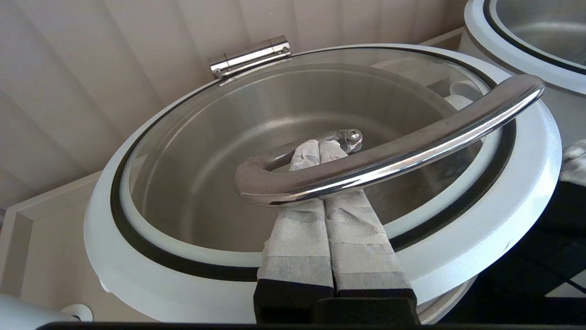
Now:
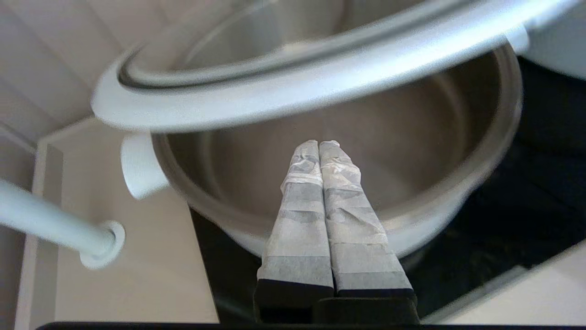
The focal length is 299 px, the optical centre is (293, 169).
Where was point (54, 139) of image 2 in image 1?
[25, 207]
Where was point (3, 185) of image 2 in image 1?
out of view
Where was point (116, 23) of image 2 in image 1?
[104, 96]
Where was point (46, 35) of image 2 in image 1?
[30, 107]
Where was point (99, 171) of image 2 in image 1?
[70, 245]
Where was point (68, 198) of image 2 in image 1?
[31, 276]
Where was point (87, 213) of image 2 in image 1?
[51, 294]
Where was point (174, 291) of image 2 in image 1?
out of view
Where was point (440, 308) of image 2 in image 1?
out of view
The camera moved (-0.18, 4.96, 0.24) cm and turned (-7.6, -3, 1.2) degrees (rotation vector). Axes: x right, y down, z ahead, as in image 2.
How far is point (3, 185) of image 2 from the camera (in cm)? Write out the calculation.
Same point in image 1: out of view, so can't triangulate
Depth by eye: about 24.6 cm
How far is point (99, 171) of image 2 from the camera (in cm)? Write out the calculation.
Same point in image 1: (70, 245)
Lens distortion: small
Without the rotation = (70, 245) rotated by (7.6, 3, -1.2) degrees = (100, 206)
Disparity in y = 206 - 171 = 35 px
Pixels from centre = 206 - 169 = 37 px
Depth = (focal length * move down - pixels from centre * move ahead) / disparity = (299 * 4.96 - 37 * 0.24) / 35 = (1483.04 - 8.88) / 35 = 1474.16 / 35 = 42.1 cm
